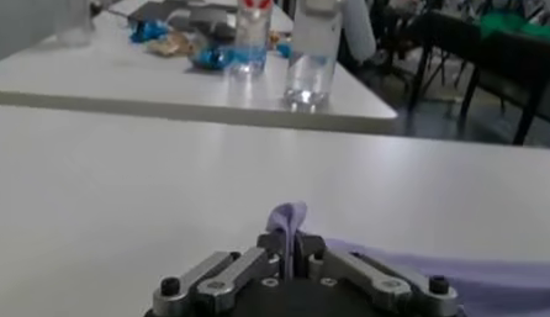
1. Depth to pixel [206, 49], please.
30.4 inches
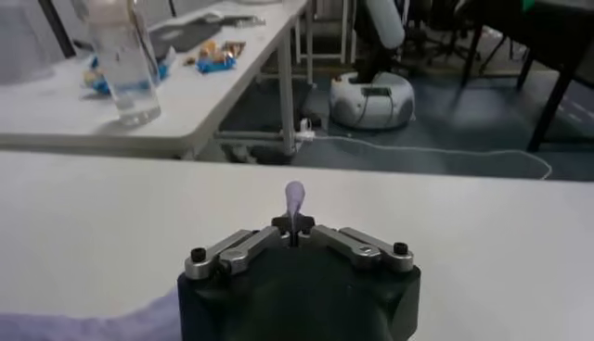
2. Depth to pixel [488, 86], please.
105.3 inches
